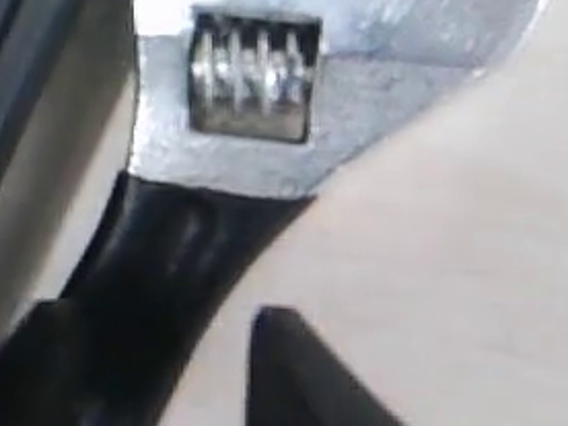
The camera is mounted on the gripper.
1. Let me know the depth of the spot at pixel <33, 68>. Reply in plain English.
Approximately 108 mm.
2. Depth estimate for the spot at pixel <527, 276>, please. Reply in plain English.
Estimated at 142 mm.
3. What is the Euclidean distance between the spot at pixel <334, 326> and the spot at pixel <447, 336>? Reply in plain English.
approx 15 mm
4. What is the depth value of the spot at pixel <552, 95>? Reply in plain English.
Somewhere near 139 mm.
